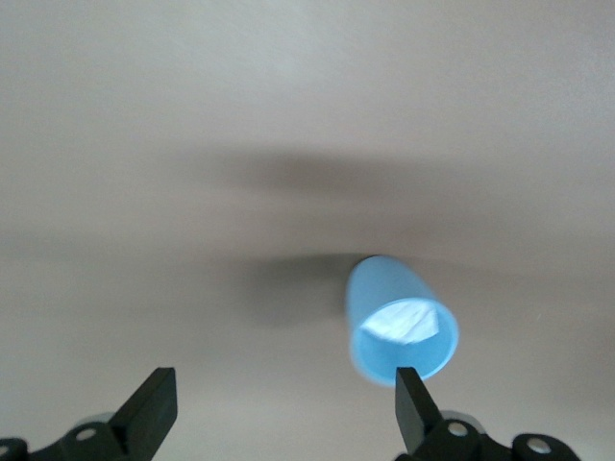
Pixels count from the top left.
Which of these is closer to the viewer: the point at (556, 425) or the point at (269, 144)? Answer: point at (269, 144)
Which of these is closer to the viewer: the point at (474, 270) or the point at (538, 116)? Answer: point at (538, 116)
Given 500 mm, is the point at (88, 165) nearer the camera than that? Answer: Yes
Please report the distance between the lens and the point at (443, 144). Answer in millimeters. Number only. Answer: 328
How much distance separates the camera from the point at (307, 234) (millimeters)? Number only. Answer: 352
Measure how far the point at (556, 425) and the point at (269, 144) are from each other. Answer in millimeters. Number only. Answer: 482
